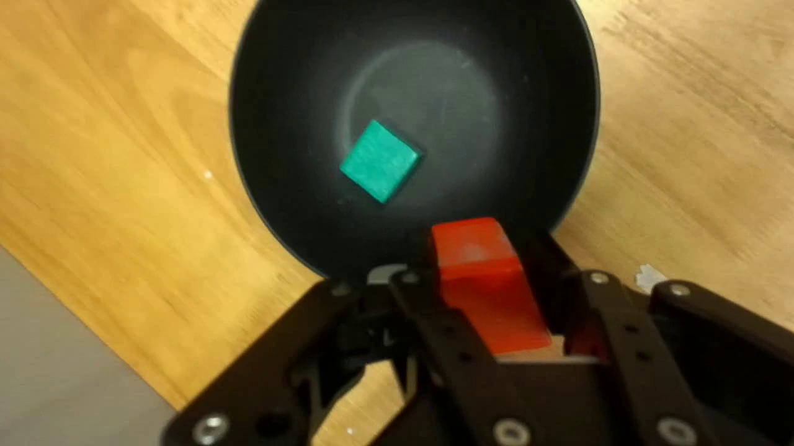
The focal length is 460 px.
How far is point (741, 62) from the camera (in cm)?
23.0
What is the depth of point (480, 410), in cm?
7.1
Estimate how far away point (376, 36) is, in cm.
25.9
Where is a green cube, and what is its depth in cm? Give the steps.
Pixel: (381, 160)
Opposite edges: (355, 144), (403, 181)
Size in the image = sqrt((403 - 355)^2 + (181 - 144)^2) = 61 px
Real size ≈ 3.6 cm
Depth = focal length * real size / size in the image = 460 * 3.6 / 61 = 27.1 cm
